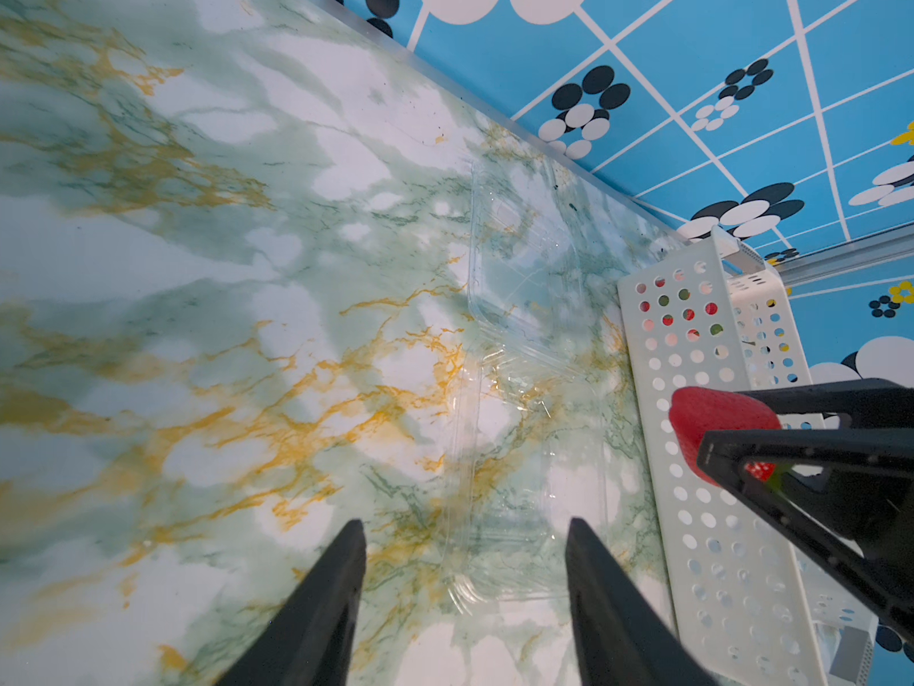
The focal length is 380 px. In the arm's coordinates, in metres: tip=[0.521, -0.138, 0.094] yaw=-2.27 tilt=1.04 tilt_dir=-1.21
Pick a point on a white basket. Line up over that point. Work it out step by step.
White basket: pixel (735, 582)
Where the gripper would land: (334, 521)
Error right in the image ≈ 0.252 m
Error up in the image ≈ -0.042 m
Image right, in the arm's axes = (cos(yaw), sin(yaw)) = (cos(-2.27), sin(-2.27)) = (-0.644, -0.765)
Image up, in the arm's axes = (-sin(yaw), cos(yaw)) = (0.765, -0.644)
Move = error right × image right + error up × image up = 0.252 × (-0.644, -0.765) + (-0.042) × (0.765, -0.644) = (-0.194, -0.166) m
Target = tip + move = (0.521, -0.138) + (-0.194, -0.166) = (0.327, -0.304) m
Distance to move = √((-0.194)² + (-0.166)²) = 0.255 m
Lined up before moving (within 0.02 m)? 0.255 ≥ 0.02, so no
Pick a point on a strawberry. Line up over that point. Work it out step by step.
Strawberry: pixel (705, 410)
Where the gripper would land: (334, 521)
Error right in the image ≈ 0.125 m
Error up in the image ≈ 0.041 m
Image right, in the arm's axes = (cos(yaw), sin(yaw)) = (cos(-2.27), sin(-2.27)) = (-0.644, -0.765)
Image up, in the arm's axes = (-sin(yaw), cos(yaw)) = (0.765, -0.644)
Move = error right × image right + error up × image up = 0.125 × (-0.644, -0.765) + 0.041 × (0.765, -0.644) = (-0.049, -0.122) m
Target = tip + move = (0.521, -0.138) + (-0.049, -0.122) = (0.472, -0.260) m
Distance to move = √((-0.049)² + (-0.122)²) = 0.131 m
Lined up before moving (within 0.02 m)? 0.131 ≥ 0.02, so no
